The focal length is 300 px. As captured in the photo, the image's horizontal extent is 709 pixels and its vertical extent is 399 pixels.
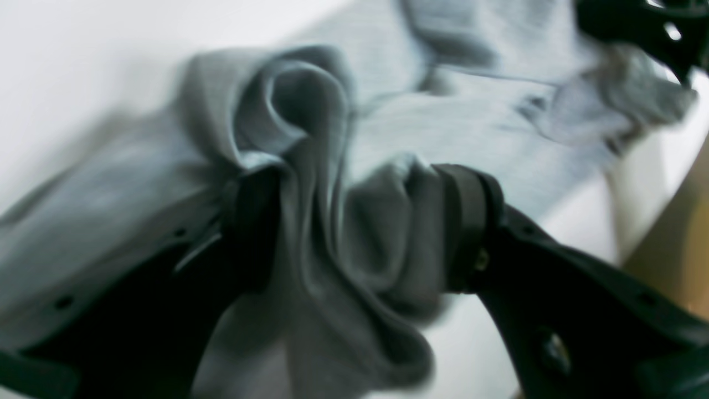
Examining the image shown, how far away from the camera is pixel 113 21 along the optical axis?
109mm

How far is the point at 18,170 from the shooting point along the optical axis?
4.00 inches

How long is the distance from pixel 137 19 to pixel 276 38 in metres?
0.05

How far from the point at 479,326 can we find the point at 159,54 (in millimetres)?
223

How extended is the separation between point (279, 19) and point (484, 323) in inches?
8.21

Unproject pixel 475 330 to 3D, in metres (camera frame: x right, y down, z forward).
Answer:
(0.075, 0.083, 0.196)

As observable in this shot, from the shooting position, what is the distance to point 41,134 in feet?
0.34

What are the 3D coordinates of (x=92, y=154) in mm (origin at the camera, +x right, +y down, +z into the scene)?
(-92, -16, 102)

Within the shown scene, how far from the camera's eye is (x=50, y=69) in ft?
0.34

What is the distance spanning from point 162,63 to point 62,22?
0.03 metres

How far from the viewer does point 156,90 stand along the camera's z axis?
0.360 feet

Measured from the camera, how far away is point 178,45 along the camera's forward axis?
0.373 ft

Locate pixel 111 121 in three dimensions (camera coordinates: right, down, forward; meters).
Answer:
(-0.090, -0.029, 0.107)

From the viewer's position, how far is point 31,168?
10.3 cm

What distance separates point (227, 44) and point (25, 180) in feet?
0.28

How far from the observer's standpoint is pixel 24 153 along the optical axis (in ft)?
0.34

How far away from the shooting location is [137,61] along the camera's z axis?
11.2 cm
